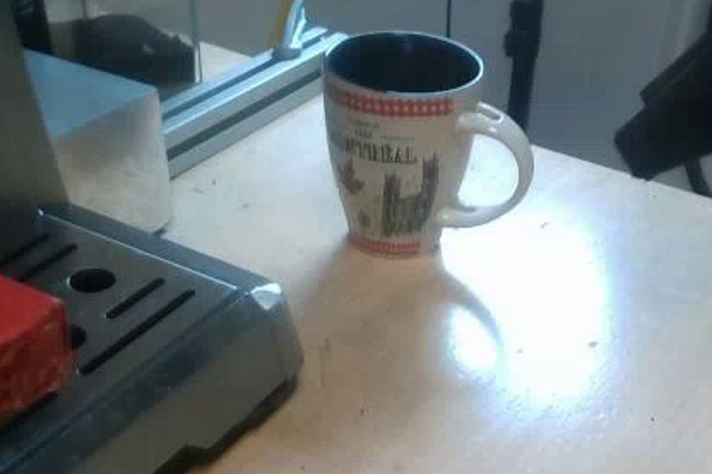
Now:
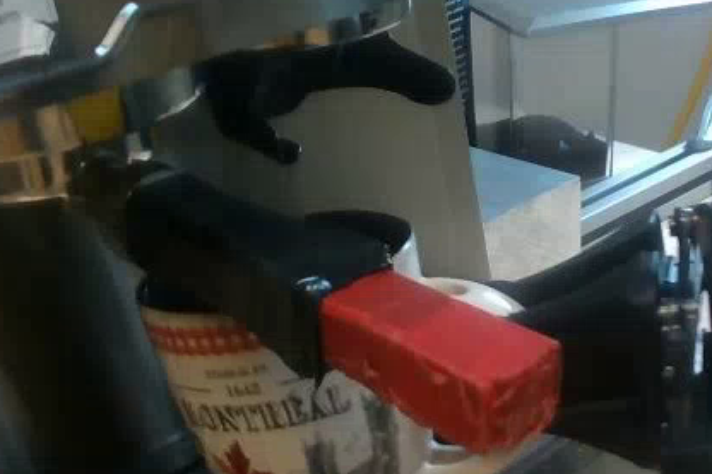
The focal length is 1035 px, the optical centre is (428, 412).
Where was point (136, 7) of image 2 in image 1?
out of view
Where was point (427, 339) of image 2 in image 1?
out of view
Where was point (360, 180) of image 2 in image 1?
out of view
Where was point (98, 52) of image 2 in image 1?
out of view
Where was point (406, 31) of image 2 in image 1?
out of view
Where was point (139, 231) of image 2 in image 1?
out of view
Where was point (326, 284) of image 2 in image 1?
out of view
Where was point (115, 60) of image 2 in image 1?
out of view
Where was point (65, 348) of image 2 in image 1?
out of view
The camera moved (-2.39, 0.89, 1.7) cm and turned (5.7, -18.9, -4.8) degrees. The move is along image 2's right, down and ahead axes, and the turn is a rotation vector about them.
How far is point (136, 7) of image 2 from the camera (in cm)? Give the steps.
In image 1: out of view, so can't triangulate
Depth ≈ 21.9 cm
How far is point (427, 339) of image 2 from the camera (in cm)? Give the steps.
In image 1: out of view, so can't triangulate
Depth ≈ 18.7 cm
